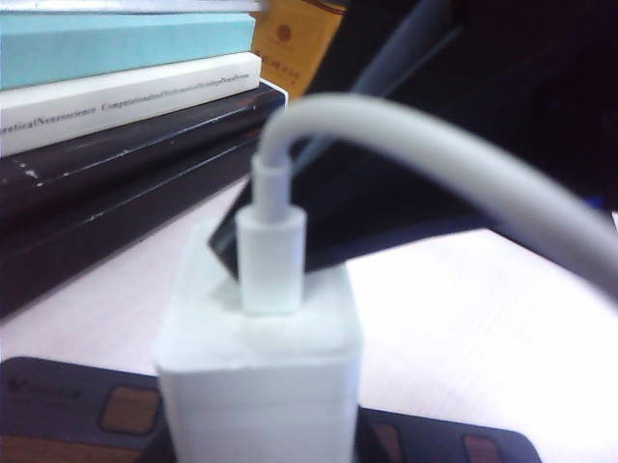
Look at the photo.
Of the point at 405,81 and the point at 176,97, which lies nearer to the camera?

point at 405,81

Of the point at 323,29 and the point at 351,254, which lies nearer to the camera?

point at 351,254

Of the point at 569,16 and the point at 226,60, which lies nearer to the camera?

point at 569,16

